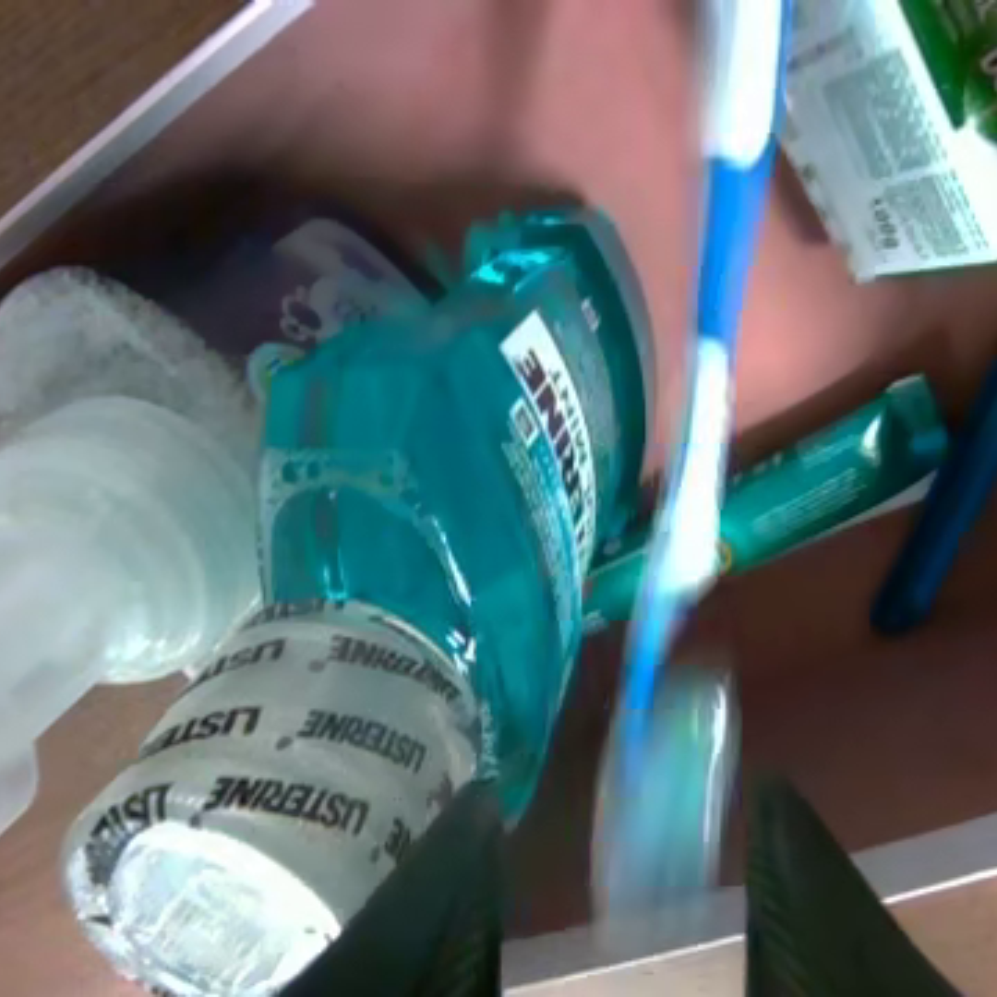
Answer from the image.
how far ahead along the gripper direction is the mouthwash bottle at column 414, row 524
Measure in cm. Digits only.
Answer:
2.3
How far must the arm move sideways so the gripper is aligned with the toothbrush at column 699, row 416? Measure in cm. Digits only. Positive means right.
Answer:
2.4
how much sideways and how much vertical for the gripper to target the mouthwash bottle at column 414, row 524
Measure in cm. Digits only. Positive means right and up.
Answer:
-2.2, 2.4
